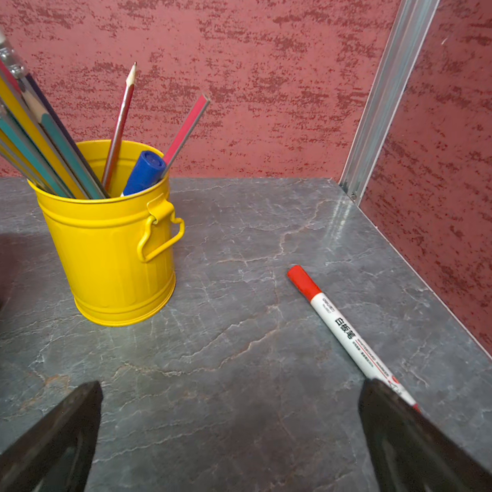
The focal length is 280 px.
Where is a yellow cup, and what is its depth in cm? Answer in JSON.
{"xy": [113, 238], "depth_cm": 18.2}
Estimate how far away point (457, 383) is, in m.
0.22
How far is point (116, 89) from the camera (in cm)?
38.0
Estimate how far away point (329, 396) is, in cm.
20.4
